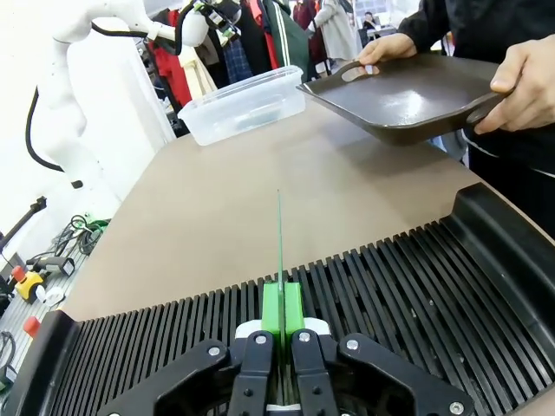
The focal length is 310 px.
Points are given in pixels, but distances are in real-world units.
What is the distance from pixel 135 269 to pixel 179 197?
0.195 metres

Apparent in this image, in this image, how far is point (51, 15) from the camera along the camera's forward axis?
57.5 cm

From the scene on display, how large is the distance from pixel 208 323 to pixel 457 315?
0.628 ft

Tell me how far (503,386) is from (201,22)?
36.99 inches

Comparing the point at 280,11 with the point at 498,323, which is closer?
the point at 498,323

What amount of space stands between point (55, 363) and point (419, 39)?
2.571 feet

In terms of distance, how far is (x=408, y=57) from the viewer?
562 mm

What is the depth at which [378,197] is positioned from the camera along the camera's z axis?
356mm

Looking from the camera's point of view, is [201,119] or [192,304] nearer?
[192,304]

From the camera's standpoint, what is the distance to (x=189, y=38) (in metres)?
0.759

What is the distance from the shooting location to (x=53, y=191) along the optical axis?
1.280 meters

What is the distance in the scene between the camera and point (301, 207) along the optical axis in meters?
0.391

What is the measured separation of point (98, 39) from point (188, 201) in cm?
172.3

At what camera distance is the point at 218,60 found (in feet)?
5.809

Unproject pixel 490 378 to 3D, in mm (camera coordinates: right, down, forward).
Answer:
(123, 95, 133)

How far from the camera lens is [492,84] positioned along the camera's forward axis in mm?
234

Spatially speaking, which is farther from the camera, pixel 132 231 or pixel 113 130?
pixel 113 130

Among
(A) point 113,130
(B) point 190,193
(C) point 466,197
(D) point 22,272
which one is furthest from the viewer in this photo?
(A) point 113,130

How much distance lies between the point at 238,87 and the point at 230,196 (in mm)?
499

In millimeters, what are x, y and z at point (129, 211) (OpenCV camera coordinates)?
(-297, -6, 581)

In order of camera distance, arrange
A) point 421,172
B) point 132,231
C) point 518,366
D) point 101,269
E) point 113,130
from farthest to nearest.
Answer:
point 113,130, point 132,231, point 101,269, point 421,172, point 518,366

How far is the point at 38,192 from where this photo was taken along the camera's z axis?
1.203 metres

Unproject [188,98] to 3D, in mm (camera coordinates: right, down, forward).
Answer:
(-607, -792, 1973)
